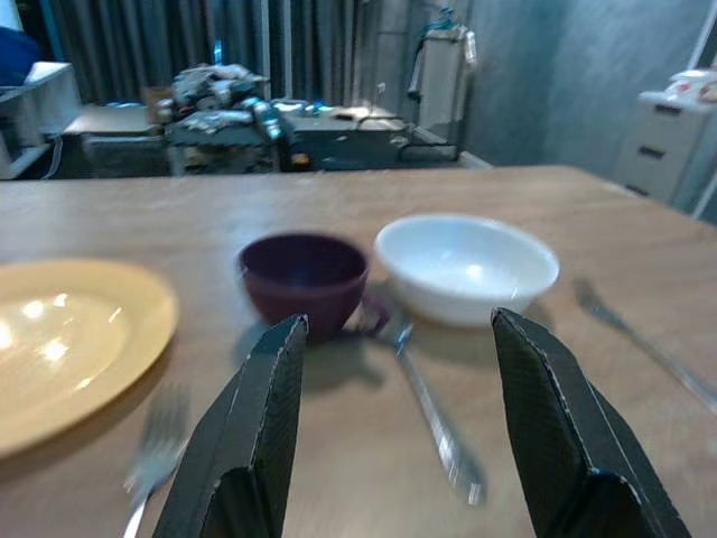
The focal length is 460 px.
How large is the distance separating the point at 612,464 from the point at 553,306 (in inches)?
14.10

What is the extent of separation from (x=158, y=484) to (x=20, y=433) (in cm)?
7.6

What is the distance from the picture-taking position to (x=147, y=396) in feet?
0.90

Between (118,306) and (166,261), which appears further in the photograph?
(166,261)

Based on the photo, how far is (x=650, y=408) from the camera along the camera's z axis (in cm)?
29.5

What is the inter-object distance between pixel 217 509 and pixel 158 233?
46.5 centimetres

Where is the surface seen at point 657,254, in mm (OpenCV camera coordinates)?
(333, -12, 515)

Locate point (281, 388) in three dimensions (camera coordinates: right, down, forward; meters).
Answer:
(-0.014, 0.022, 0.082)

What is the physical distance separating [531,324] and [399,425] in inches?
7.66

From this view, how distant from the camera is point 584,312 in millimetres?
395

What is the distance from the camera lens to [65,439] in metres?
0.24

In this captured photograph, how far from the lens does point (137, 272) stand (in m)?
0.37

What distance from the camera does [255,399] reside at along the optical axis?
0.07m

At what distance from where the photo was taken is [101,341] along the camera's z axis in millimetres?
304

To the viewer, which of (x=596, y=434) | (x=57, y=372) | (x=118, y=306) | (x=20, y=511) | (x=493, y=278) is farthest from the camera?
(x=493, y=278)

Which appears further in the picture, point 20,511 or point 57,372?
point 57,372

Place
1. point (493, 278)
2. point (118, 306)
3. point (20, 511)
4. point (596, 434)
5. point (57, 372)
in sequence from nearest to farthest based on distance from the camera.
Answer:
point (596, 434)
point (20, 511)
point (57, 372)
point (118, 306)
point (493, 278)

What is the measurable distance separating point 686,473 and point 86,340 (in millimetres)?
372

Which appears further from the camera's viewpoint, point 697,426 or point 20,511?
point 697,426

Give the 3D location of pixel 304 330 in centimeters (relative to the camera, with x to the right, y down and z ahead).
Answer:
(-1.4, 1.5, 10.9)

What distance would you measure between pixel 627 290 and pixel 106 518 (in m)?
0.44

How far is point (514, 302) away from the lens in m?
0.32

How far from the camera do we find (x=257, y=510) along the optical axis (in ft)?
0.23
